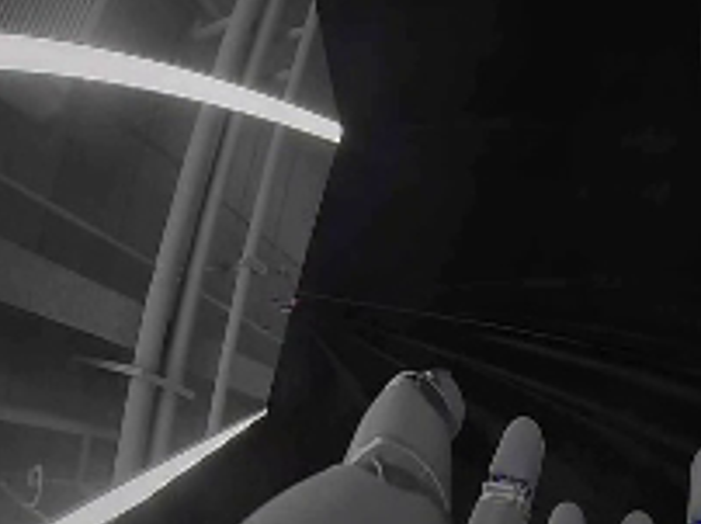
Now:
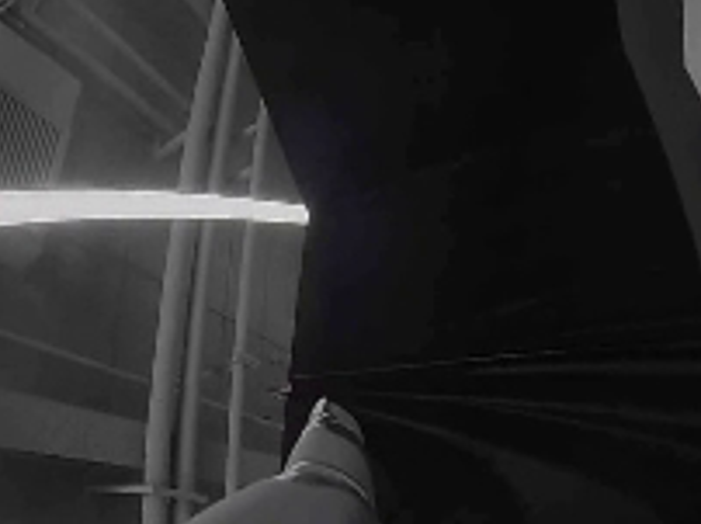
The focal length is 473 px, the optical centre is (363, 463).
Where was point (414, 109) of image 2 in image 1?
[469, 56]
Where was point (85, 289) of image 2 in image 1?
[101, 156]
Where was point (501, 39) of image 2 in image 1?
[571, 12]
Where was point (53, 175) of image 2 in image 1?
[86, 31]
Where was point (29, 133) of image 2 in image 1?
out of view
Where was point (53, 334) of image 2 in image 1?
[63, 195]
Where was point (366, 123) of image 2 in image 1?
[416, 56]
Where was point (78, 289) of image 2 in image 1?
[94, 154]
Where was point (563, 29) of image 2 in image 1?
[636, 22]
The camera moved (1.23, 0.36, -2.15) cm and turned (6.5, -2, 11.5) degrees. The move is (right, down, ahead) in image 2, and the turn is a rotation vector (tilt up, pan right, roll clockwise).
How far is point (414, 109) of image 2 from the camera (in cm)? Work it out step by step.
Match in image 1: (469, 56)
Lens distortion: too large to triangulate
Depth: about 137.6 cm
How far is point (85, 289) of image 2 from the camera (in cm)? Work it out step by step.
Match in image 1: (101, 156)
Lens distortion: too large to triangulate
Depth: about 207.0 cm
